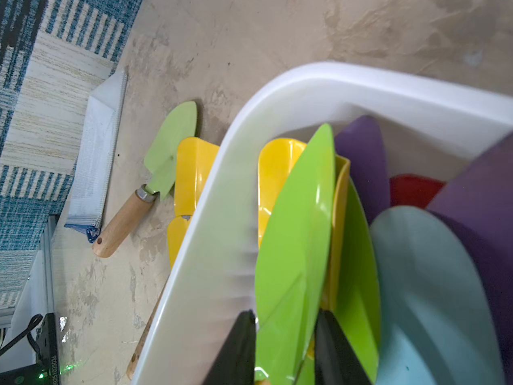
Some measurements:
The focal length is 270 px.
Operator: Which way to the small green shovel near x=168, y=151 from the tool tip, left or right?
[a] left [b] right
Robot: a
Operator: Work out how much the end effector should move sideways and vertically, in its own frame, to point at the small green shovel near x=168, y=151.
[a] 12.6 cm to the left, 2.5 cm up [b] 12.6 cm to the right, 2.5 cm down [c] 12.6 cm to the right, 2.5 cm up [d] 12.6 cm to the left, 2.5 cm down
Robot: d
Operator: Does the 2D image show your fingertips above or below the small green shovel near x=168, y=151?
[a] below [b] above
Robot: a
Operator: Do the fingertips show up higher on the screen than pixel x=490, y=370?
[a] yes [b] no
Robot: a
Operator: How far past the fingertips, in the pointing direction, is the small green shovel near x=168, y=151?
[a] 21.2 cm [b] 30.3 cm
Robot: a
